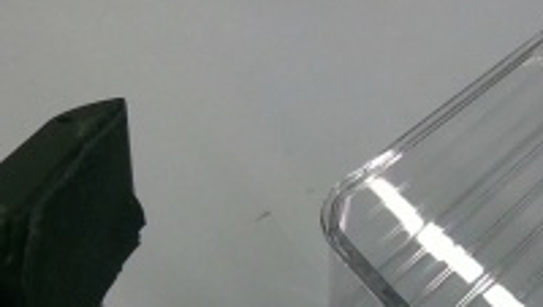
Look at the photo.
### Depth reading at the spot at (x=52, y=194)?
about 7.2 cm

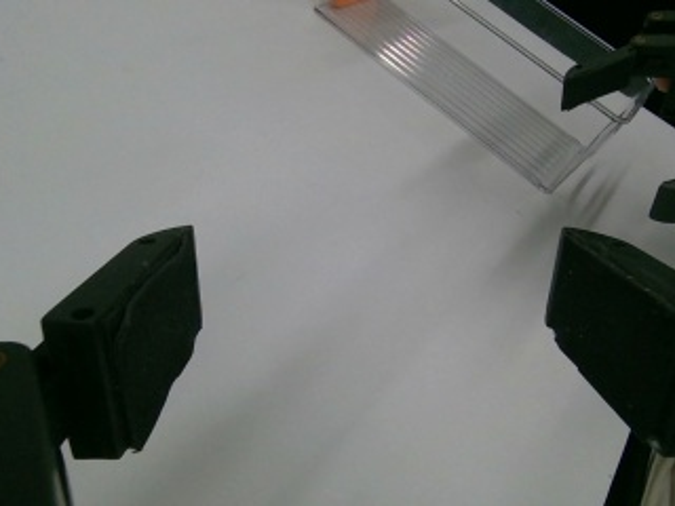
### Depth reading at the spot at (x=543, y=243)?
about 30.8 cm

